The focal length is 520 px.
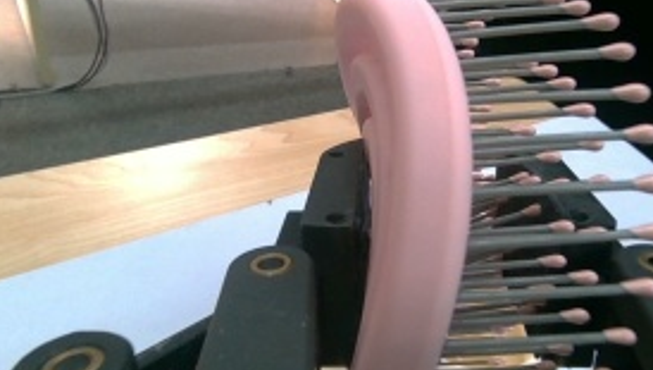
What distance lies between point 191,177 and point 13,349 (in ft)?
0.55

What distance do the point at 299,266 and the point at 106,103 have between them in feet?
5.11

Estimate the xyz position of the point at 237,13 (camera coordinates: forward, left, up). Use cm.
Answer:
(198.2, 33.1, 64.7)

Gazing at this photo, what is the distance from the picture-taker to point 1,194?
367 millimetres

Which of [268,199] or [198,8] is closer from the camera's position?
[268,199]

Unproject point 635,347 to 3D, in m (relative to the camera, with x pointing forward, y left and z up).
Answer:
(0.064, -0.041, -0.021)

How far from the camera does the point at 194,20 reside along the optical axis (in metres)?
1.89

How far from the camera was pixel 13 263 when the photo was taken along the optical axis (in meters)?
0.33

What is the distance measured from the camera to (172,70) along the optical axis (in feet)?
5.42

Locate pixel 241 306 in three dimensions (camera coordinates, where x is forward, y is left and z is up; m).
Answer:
(0.067, 0.011, -0.015)

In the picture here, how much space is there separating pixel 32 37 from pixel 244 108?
577 millimetres

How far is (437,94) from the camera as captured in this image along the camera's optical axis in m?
0.06

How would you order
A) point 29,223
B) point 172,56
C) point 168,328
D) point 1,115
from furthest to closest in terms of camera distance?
point 172,56 > point 1,115 > point 29,223 > point 168,328

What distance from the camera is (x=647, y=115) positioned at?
110.1cm

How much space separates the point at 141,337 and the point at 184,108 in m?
1.32

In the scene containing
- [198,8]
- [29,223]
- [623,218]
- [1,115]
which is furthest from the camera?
[198,8]

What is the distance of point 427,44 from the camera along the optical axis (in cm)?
6.3

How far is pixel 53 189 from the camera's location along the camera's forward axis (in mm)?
377

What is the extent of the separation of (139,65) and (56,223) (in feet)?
4.58

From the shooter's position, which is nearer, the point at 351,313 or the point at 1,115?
the point at 351,313

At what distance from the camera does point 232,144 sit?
1.454ft

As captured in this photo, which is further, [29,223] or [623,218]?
[623,218]
